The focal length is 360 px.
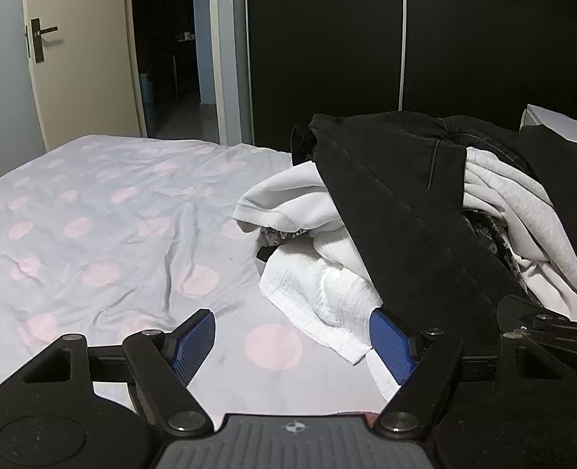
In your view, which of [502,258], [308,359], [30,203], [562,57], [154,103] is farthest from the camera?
[154,103]

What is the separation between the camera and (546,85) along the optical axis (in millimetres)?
1355

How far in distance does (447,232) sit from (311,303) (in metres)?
0.193

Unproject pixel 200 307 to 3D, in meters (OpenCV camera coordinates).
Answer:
(-0.120, 0.100, 0.477)

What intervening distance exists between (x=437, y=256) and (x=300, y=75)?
1.732 metres

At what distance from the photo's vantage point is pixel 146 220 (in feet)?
2.147

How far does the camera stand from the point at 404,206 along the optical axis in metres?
0.367

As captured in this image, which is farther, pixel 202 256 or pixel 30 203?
pixel 30 203

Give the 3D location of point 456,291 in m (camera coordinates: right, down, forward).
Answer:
(0.167, 0.058, 0.330)

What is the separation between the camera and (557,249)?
0.998 feet

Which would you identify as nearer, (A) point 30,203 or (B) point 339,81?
(A) point 30,203

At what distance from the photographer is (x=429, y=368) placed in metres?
0.077

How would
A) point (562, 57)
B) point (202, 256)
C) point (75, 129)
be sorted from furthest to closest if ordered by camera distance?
point (75, 129)
point (562, 57)
point (202, 256)

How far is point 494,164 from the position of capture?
1.155 feet

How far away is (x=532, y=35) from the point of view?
1270 mm

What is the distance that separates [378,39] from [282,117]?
703 millimetres

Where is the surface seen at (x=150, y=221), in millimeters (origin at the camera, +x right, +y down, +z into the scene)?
(-261, -24, 650)

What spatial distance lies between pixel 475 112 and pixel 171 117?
8.238 ft

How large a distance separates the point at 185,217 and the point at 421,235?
451 millimetres

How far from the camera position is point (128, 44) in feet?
6.529

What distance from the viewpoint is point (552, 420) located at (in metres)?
0.048

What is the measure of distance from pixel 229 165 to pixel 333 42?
1.217 metres
